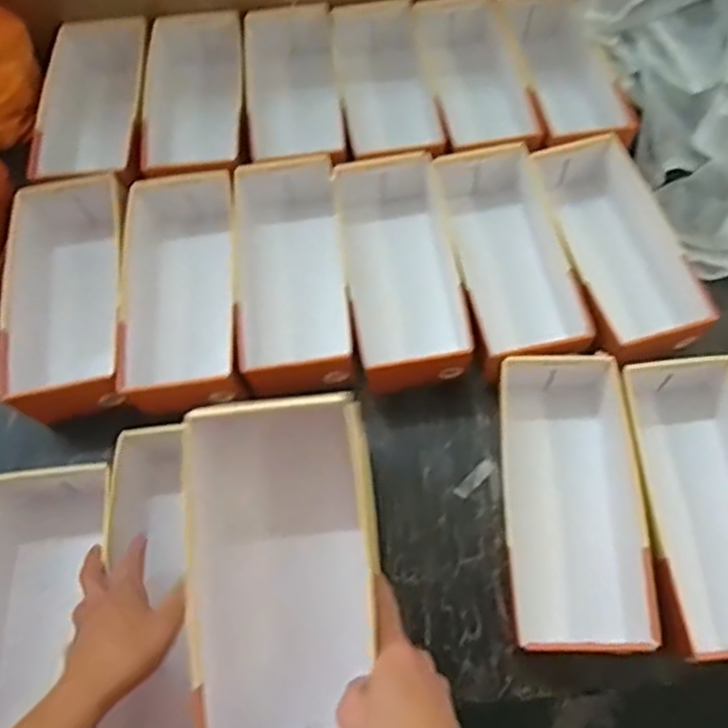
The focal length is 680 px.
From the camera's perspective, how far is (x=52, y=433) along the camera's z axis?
86.9 cm

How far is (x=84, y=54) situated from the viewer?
966 mm

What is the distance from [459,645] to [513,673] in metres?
0.058

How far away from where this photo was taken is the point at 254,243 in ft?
3.050

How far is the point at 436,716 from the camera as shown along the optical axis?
0.497m

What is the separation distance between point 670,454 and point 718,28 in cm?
58.6

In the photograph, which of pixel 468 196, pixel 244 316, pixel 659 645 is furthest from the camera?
pixel 468 196

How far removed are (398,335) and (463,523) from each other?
275 mm

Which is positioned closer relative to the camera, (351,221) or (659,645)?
(659,645)

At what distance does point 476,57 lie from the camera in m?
1.031

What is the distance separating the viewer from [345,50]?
97.5cm

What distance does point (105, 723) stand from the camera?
0.695 metres

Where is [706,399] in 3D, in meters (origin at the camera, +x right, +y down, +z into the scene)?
(0.409, 0.040, 0.787)

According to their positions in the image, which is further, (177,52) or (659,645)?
(177,52)

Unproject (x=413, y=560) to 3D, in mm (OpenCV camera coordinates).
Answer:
(57, 205, 764)

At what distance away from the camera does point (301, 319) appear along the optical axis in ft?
3.039

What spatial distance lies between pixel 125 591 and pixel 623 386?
0.523 meters

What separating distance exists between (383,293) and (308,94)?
0.336 meters

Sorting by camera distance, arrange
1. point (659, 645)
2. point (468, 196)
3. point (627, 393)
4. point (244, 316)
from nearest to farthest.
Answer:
1. point (659, 645)
2. point (627, 393)
3. point (244, 316)
4. point (468, 196)

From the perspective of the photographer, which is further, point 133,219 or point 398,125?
point 398,125

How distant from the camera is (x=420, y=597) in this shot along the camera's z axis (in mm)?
748

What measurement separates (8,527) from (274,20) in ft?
2.486

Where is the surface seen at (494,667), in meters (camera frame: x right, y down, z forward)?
(0.135, 0.297, 0.721)
